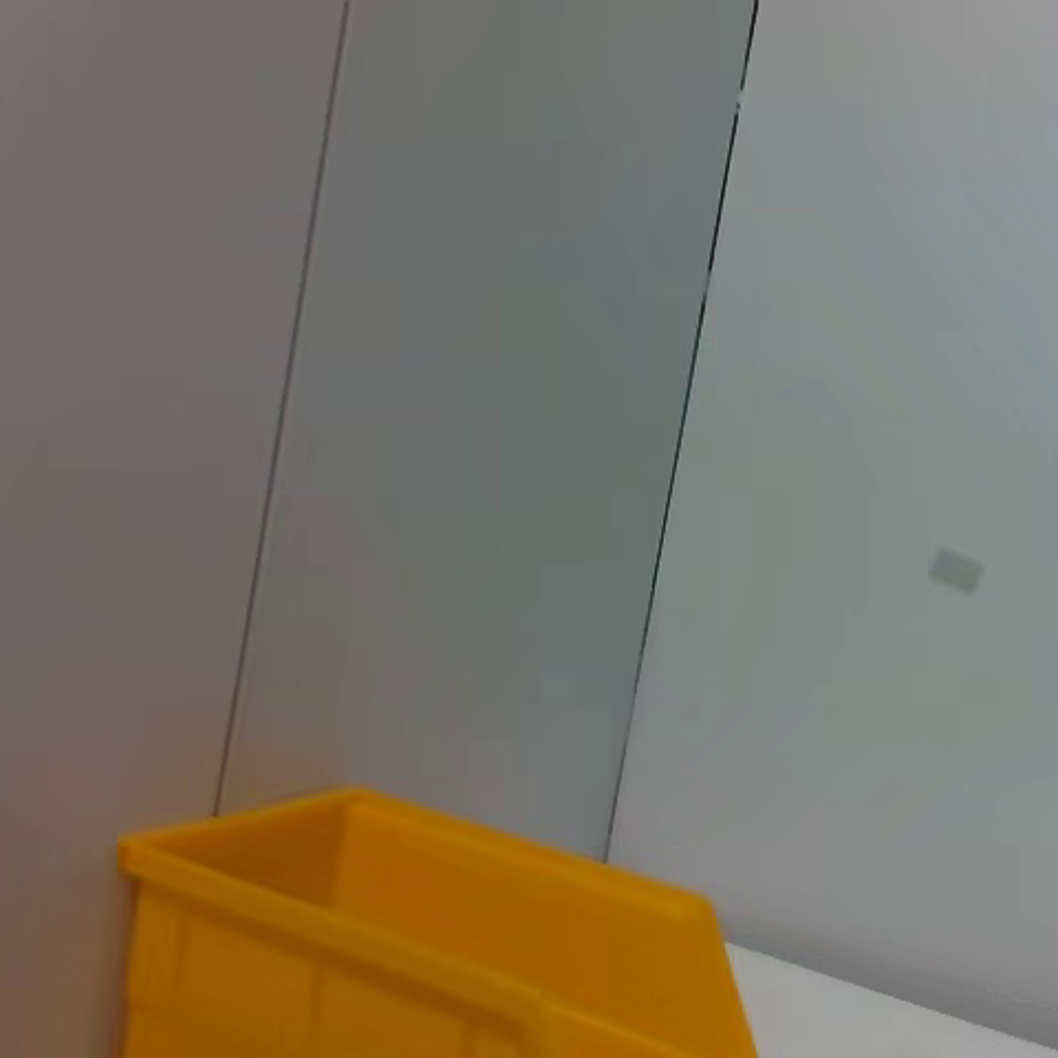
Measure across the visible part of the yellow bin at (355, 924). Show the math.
Real size: about 22.2 cm
Edges: (135, 924), (717, 924)
Size in the image = 717 - 135 = 582 px
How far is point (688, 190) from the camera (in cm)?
87.3
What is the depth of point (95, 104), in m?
0.43
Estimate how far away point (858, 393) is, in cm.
89.9
